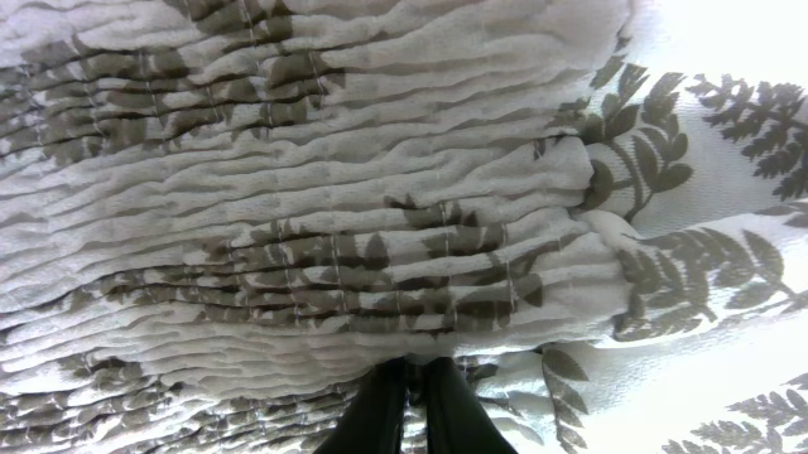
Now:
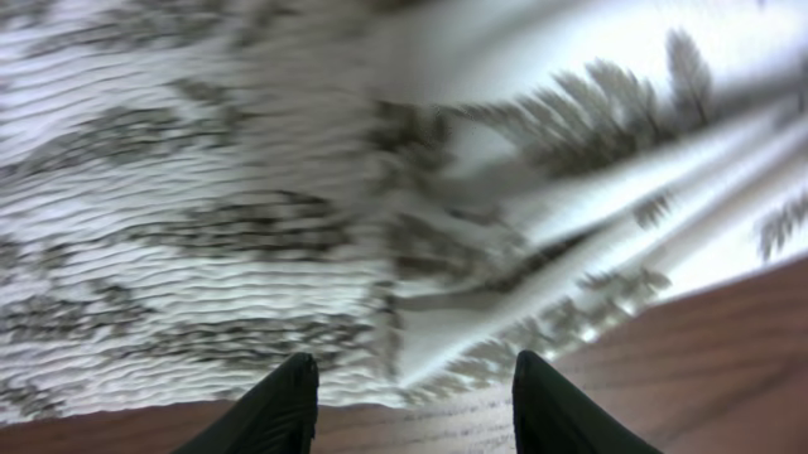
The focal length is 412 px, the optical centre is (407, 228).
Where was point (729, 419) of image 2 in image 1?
out of view
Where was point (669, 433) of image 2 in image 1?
out of view
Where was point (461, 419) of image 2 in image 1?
out of view
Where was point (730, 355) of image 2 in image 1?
out of view
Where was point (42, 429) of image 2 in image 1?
out of view
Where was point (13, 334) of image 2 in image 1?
out of view
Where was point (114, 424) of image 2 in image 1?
out of view
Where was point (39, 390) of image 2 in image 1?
out of view
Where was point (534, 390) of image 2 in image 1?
on the gripper
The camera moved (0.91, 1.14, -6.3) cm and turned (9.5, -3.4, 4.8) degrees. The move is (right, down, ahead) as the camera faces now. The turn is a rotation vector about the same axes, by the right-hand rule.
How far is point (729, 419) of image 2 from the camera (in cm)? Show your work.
In image 1: out of view, so can't triangulate
Depth by eye ≈ 15.9 cm
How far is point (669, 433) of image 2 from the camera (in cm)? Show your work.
In image 1: out of view, so can't triangulate
Depth by eye ≈ 16.0 cm
